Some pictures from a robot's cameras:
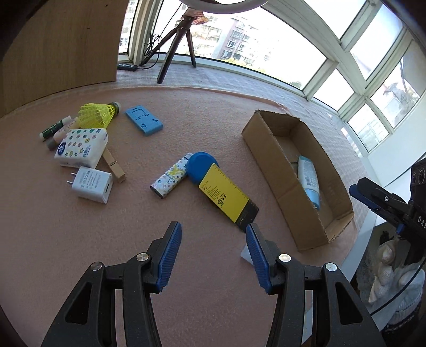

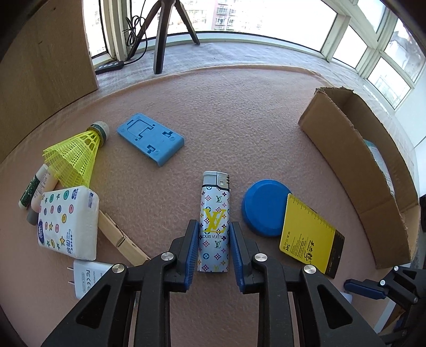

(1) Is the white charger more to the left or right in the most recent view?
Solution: left
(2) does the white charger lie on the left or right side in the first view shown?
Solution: left
